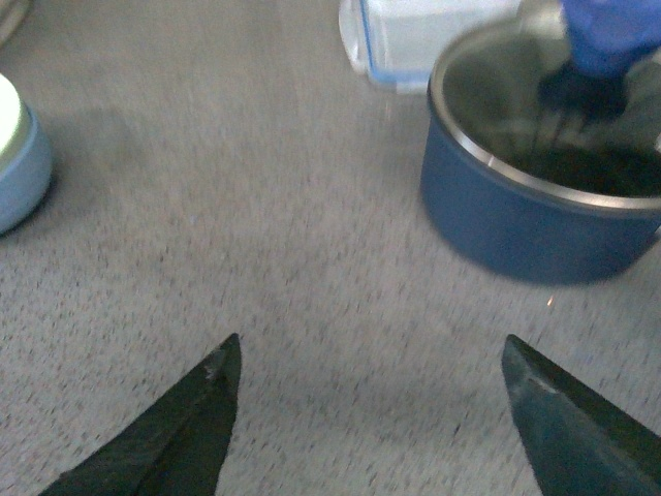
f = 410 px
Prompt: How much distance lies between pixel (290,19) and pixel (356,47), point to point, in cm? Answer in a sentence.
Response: A straight line from pixel (290,19) to pixel (356,47) would be 10.8 centimetres long.

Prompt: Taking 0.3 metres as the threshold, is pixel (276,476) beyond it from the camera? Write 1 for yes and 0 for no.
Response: 0

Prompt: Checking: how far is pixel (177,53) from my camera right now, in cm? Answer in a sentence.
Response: From the viewpoint of this photo, pixel (177,53) is 44.2 centimetres away.

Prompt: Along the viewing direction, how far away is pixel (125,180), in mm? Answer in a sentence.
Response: Looking through the camera, pixel (125,180) is about 338 millimetres away.

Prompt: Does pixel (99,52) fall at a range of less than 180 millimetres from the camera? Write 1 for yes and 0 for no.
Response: 0

